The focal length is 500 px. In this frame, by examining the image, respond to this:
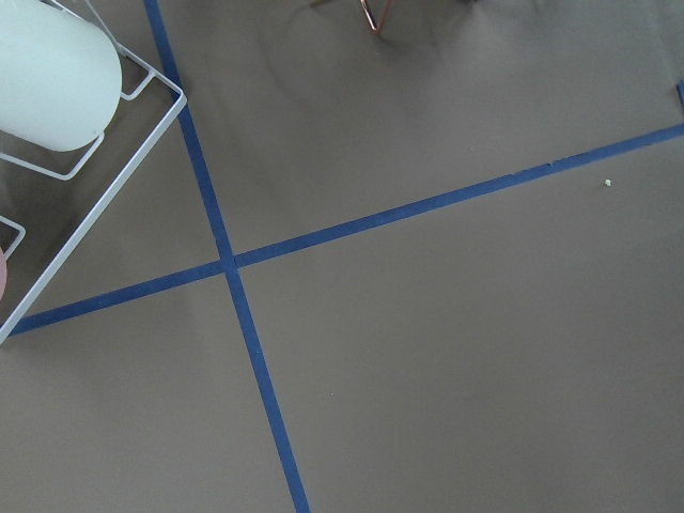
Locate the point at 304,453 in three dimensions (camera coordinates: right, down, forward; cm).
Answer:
(-2.9, 14.5, 37.0)

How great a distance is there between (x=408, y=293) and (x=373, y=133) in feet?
0.421

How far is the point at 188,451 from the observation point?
0.362 metres

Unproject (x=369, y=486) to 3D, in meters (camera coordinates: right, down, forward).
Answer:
(0.020, 0.171, 0.373)

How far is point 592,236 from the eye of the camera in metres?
0.403

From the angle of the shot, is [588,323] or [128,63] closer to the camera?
[128,63]

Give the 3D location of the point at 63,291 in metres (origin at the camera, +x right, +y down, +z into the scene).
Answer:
(-0.202, 0.023, 0.360)

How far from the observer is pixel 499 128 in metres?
0.401

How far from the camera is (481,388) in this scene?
0.386m

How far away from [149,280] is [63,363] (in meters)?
0.084

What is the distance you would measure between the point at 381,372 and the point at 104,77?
0.267 metres

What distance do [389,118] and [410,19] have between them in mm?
83

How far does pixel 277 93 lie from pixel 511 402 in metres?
0.301

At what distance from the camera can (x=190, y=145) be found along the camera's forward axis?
375 millimetres

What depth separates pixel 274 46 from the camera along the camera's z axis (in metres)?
0.386

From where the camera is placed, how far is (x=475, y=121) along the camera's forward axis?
399 mm

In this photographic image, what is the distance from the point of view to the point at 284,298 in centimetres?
37.5

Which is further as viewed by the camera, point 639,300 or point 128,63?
point 639,300

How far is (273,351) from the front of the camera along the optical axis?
0.372 m

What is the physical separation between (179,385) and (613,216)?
0.367 meters
